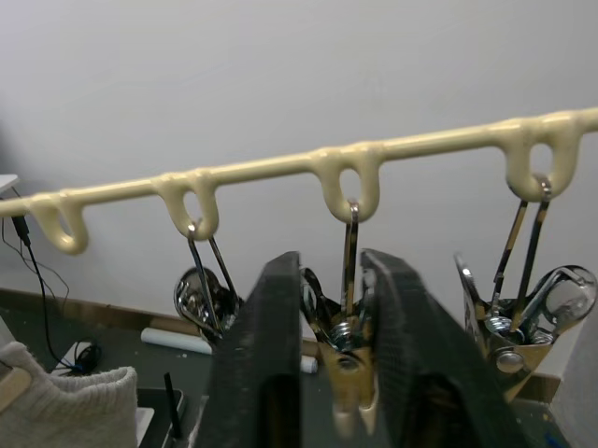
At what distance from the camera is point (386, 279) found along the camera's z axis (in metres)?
0.083

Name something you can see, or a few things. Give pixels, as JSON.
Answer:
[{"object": "metal clip", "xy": [344, 358]}]

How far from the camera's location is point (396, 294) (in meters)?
0.076

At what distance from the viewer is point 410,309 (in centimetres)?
7.2
